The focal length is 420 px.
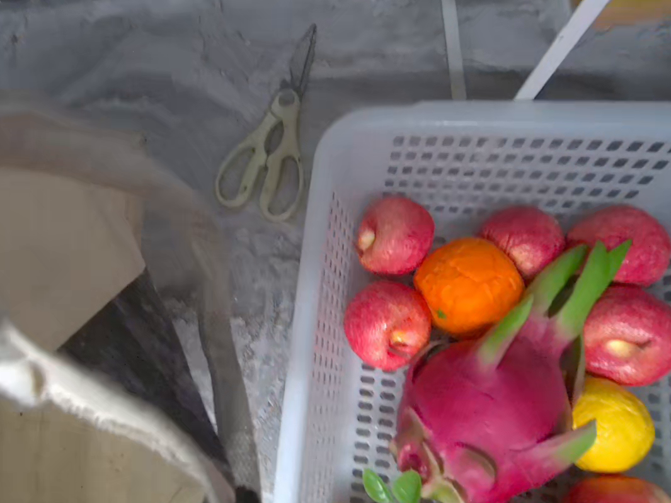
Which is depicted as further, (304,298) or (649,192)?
(649,192)

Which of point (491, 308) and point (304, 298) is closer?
point (304, 298)

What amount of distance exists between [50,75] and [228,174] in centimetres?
25.9

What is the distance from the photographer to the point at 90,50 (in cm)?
44.6

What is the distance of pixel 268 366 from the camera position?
0.357 metres

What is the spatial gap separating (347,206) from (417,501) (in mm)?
189

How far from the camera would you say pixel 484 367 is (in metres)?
0.273

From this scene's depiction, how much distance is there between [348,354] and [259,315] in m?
0.083

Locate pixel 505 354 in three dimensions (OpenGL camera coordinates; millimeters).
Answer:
(96, -58, -280)

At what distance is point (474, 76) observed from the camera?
1.405ft

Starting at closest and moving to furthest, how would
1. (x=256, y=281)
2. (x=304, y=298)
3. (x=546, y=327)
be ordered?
(x=304, y=298), (x=546, y=327), (x=256, y=281)

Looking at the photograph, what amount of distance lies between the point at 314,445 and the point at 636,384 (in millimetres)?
205

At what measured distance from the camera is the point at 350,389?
34.7 centimetres

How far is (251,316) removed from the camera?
368 mm

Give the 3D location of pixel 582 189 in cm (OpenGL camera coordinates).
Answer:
(16.4, 3.8, -34.7)

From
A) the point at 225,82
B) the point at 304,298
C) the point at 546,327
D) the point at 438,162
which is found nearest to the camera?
the point at 304,298

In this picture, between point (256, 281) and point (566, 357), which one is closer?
point (566, 357)

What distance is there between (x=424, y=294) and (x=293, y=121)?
7.66 inches

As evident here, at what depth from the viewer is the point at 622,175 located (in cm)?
33.4

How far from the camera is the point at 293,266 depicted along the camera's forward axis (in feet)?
1.245

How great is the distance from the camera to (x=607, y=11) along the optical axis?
0.251 metres

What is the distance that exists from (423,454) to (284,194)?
0.756 ft

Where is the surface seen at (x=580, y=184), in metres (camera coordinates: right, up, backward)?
(0.160, 0.041, -0.341)
